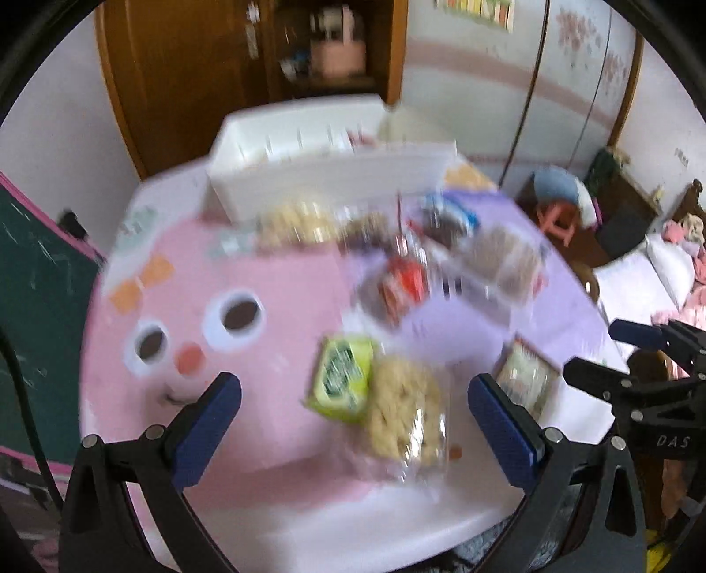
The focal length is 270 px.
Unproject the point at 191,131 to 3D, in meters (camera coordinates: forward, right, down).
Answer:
(1.077, -0.870, -0.914)

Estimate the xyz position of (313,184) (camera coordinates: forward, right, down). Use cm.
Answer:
(30.1, -4.4, -13.5)

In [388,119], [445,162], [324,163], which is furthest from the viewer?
[388,119]

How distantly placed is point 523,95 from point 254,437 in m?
1.56

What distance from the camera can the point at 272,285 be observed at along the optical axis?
275 mm

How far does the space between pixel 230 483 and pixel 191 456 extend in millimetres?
152

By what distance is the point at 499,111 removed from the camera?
2.952ft

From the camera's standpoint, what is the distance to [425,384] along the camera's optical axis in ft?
0.61

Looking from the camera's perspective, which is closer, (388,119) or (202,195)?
(202,195)

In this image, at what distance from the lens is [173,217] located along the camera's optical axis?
352 mm

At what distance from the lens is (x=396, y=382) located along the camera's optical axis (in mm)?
191

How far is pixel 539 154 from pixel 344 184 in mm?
1624

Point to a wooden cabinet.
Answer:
[185,66]

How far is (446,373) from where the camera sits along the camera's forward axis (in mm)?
222

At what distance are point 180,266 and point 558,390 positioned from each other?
1.496 feet

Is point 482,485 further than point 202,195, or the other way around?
point 202,195

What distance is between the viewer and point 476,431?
191 mm

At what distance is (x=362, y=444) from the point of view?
0.619ft
